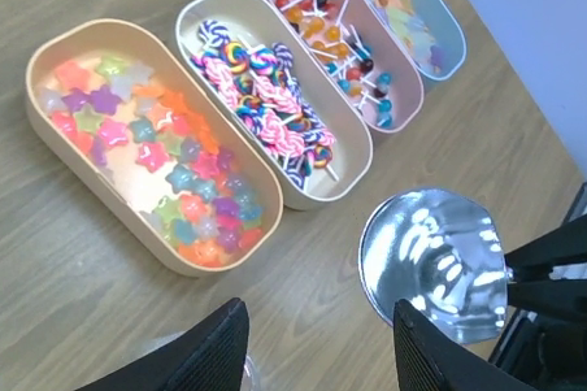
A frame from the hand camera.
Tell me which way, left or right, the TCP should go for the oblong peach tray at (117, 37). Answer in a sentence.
With respect to the fingers, the oblong peach tray at (117, 37) is located on the left.

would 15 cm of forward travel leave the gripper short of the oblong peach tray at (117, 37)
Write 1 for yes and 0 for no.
1

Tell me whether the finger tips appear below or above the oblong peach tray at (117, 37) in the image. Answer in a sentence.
In the image, the finger tips are below the oblong peach tray at (117, 37).

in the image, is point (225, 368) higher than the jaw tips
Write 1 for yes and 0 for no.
0.

